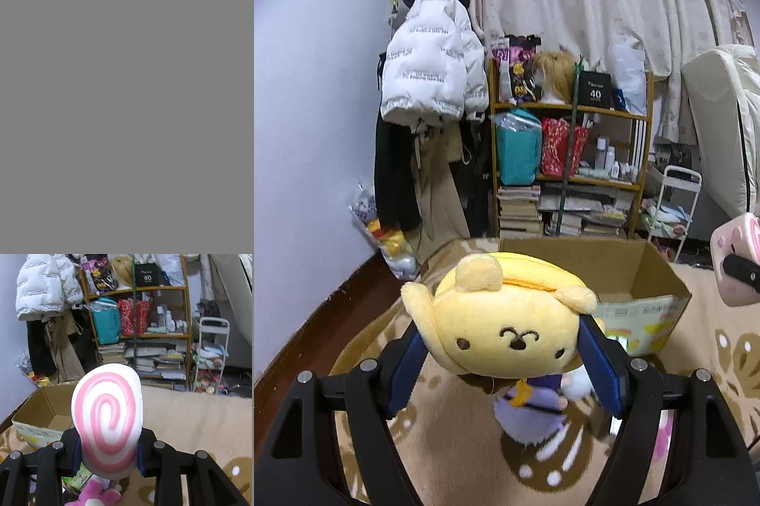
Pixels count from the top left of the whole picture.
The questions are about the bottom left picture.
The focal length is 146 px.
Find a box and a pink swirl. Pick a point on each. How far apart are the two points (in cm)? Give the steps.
Box: at (43, 415), depth ≈ 36.8 cm
Pink swirl: at (109, 419), depth ≈ 8.6 cm
Offset across the image ≈ 19.6 cm
Depth offset = 36.8 − 8.6 = 28.2 cm
Total distance = √(offset across the image² + depth offset²) = √(19.6² + 28.2²) = 34.3 cm
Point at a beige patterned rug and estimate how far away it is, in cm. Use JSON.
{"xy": [215, 436], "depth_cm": 25.8}
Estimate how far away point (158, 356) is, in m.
1.008
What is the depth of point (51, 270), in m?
0.630
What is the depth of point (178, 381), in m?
1.049
